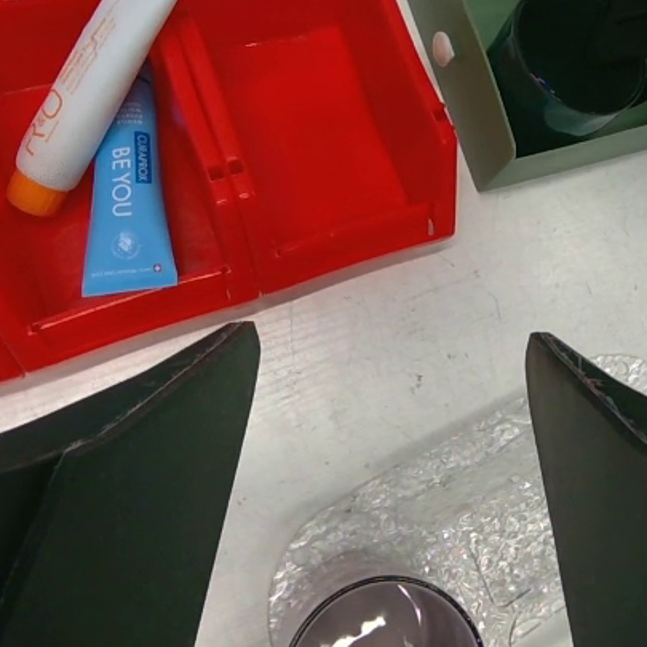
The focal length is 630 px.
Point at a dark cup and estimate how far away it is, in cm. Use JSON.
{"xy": [382, 617], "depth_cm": 27.5}
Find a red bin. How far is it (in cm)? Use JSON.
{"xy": [334, 120], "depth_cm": 40.7}
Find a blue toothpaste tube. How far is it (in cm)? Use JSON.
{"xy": [125, 208], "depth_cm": 32.4}
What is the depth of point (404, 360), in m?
0.381
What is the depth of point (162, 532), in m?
0.096
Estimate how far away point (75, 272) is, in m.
0.347
